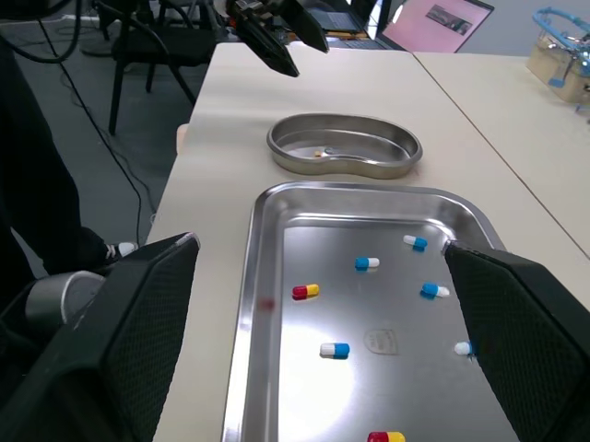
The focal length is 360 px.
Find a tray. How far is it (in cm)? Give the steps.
Location: (308, 143)
Opposite edges: (267, 141), (422, 149)
Size in pixels = √((422 - 267)² + (149 - 141)²) = 155 px
True size ≈ 17.2 cm
Depth = focal length × true size / size in pixels = 360 × 17.2 / 155 = 39.9 cm
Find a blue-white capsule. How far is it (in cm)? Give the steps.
Location: (335, 350)
Opposite edges: (320, 350), (348, 350)
Size in pixels = 348 - 320 = 28 px
True size ≈ 1.9 cm
Depth = focal length × true size / size in pixels = 360 × 1.9 / 28 = 24.4 cm
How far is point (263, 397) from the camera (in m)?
0.213
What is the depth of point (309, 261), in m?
0.299
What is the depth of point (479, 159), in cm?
43.8
